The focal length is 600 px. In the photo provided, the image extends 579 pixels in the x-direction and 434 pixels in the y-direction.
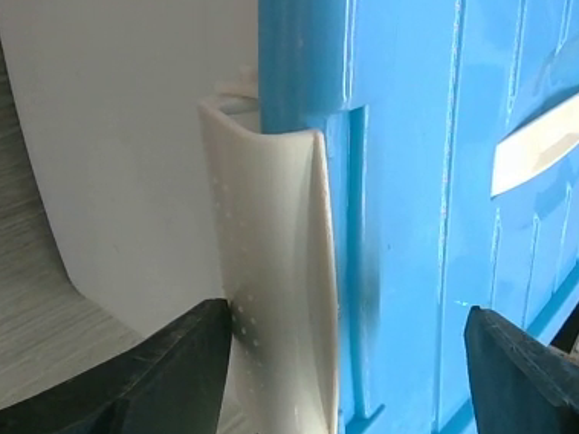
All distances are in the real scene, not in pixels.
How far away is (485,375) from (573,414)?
0.049 meters

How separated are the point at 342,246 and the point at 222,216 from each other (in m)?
0.027

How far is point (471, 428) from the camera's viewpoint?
22.6cm

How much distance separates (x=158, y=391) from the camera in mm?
94

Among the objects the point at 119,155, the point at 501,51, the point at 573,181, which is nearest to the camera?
the point at 501,51

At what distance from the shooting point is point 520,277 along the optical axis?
0.248 m

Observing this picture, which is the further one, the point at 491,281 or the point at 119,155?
the point at 491,281

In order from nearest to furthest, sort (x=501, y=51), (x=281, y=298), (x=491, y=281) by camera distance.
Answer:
(x=281, y=298) < (x=501, y=51) < (x=491, y=281)

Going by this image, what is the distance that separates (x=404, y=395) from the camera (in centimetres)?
17.7

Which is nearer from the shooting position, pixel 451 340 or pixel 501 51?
pixel 501 51

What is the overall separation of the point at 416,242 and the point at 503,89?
62 millimetres

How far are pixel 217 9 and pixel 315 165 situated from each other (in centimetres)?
5.1

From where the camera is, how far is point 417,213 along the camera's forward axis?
15.5 cm

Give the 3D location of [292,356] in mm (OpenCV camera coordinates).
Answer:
(1, 32, 136)

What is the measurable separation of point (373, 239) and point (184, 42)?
0.229ft

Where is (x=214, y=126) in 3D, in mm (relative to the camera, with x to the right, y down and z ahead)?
(-15, -18, 123)

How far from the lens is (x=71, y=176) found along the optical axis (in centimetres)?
23.5

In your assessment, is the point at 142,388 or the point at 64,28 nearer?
the point at 142,388

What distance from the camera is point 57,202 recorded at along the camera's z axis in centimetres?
25.6

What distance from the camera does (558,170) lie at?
254 mm

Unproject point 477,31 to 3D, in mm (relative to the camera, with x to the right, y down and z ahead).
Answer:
(50, -49, 157)

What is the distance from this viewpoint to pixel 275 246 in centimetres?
12.4
